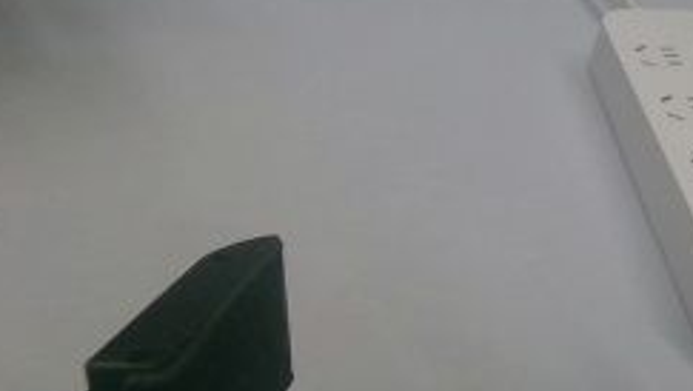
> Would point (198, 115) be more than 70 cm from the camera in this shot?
No.
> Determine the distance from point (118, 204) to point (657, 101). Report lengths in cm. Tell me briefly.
It's about 24.4 cm.
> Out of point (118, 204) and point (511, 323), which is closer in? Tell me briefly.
Point (511, 323) is nearer the lens.
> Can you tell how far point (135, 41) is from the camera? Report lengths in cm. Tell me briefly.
Around 37.3 cm.
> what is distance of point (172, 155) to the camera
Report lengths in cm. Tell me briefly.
Around 30.4 cm.
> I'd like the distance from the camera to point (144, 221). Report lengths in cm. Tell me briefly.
27.5 cm, roughly.
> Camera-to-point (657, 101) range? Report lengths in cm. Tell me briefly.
27.1 cm from the camera.
